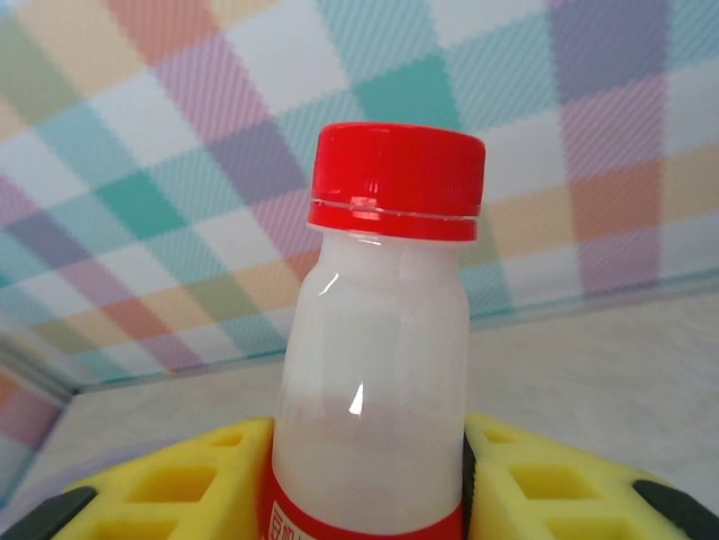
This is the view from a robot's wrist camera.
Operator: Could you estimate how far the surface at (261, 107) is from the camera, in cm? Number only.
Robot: 43.8
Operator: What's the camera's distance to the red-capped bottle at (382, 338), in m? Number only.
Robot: 0.068
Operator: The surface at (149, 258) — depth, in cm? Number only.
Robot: 60.7
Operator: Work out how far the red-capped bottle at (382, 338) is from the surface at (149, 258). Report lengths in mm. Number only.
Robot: 612
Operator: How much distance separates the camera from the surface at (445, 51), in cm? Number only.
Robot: 38.5
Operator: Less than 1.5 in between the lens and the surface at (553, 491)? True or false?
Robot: false
